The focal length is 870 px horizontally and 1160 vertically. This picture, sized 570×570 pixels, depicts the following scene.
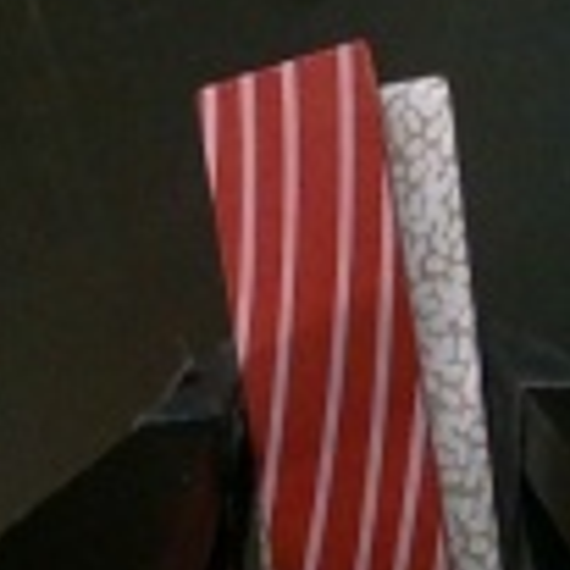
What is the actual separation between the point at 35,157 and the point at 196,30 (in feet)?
0.179

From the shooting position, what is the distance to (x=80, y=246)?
0.768ft

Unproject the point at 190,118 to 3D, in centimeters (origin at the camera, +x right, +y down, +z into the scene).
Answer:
(-2.4, -3.2, 22.1)

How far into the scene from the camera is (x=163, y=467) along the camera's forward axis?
101 mm

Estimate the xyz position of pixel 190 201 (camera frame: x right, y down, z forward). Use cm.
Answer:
(-2.4, -1.6, 22.1)

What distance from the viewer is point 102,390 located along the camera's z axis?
0.231 m

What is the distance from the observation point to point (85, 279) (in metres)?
0.233

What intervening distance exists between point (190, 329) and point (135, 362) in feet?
0.058

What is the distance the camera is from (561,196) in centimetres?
18.3

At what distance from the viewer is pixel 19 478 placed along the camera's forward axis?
0.242 m

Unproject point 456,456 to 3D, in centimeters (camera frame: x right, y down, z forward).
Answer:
(2.3, 1.7, 11.8)

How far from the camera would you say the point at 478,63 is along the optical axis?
191 mm

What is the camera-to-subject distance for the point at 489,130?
0.190m

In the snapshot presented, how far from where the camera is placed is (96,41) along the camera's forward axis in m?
0.233
